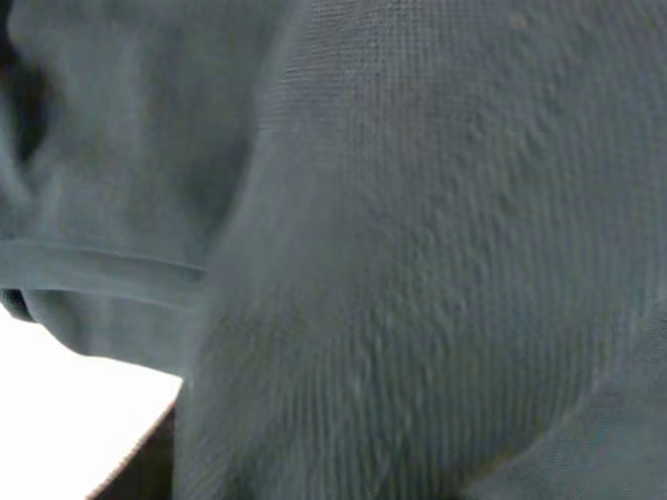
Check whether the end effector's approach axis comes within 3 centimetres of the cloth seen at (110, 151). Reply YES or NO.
NO
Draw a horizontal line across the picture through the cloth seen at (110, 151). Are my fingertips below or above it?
Below
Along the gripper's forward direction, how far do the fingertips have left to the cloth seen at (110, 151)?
Approximately 8.0 centimetres
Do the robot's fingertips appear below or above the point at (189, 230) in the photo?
Below
